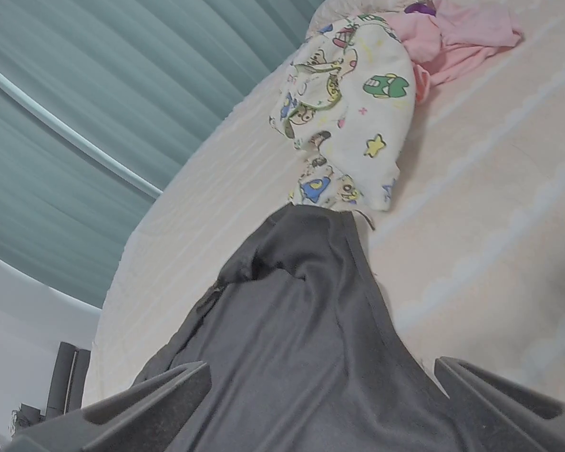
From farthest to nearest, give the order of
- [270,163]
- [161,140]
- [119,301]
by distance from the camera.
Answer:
1. [161,140]
2. [119,301]
3. [270,163]

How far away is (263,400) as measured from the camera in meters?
0.202

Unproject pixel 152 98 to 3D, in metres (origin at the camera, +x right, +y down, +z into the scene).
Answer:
(-0.773, -0.745, 1.302)

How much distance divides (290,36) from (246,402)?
163.7cm

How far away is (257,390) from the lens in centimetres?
21.3

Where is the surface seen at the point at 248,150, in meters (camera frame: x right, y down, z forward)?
(-0.085, -0.184, 0.600)

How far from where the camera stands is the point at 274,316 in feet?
0.816

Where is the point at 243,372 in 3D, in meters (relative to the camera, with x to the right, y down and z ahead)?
(-0.044, 0.154, 0.238)

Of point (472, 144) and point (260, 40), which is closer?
point (472, 144)

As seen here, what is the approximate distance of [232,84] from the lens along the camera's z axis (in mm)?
1351

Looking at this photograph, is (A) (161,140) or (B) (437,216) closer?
(B) (437,216)

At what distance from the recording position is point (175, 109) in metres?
1.371

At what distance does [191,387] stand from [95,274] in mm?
2559

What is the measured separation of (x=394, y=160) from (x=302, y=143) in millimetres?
159

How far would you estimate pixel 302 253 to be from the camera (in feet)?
0.797

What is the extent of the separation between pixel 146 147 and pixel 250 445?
168.2cm

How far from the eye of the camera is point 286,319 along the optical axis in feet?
0.778

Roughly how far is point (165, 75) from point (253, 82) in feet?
1.676

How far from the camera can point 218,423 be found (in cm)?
22.4

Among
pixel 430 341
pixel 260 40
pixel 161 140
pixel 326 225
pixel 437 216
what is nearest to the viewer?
pixel 430 341

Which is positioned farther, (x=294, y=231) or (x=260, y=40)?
(x=260, y=40)

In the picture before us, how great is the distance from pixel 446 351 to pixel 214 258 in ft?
1.225

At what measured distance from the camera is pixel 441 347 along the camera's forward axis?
0.132 meters
